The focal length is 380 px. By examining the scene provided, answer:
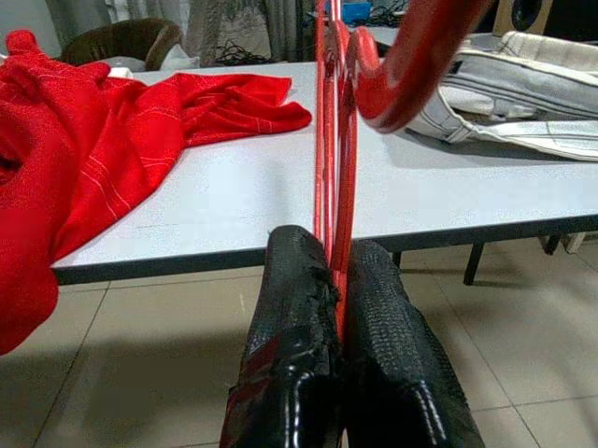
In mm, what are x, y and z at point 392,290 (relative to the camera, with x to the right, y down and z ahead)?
(18, 13, 70)

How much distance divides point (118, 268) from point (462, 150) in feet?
1.12

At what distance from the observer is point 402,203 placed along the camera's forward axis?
312 mm

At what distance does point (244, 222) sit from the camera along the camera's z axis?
0.963 feet

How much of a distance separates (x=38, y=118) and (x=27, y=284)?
0.17 m

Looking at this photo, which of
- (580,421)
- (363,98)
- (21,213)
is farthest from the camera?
(580,421)

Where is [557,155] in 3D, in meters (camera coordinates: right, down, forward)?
(0.264, -0.069, 0.379)

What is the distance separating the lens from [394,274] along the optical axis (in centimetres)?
7.7

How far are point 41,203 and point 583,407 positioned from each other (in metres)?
1.15

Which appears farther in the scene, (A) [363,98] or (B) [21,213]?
(B) [21,213]

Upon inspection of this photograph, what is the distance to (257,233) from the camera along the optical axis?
0.28 m

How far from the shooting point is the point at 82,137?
32.6 cm

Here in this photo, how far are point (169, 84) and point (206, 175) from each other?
8.06 inches

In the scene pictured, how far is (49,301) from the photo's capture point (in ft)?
0.76

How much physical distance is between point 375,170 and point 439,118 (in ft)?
0.30

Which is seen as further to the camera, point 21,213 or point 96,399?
point 96,399

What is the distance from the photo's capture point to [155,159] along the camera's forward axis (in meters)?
0.37

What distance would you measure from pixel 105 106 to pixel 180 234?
0.621 ft

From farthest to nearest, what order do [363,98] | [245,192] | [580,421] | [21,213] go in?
[580,421]
[245,192]
[21,213]
[363,98]

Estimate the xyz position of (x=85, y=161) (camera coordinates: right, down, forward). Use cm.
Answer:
(-17.2, -5.1, 31.0)

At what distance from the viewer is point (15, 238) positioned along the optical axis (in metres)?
0.23

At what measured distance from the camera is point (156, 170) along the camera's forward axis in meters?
0.35
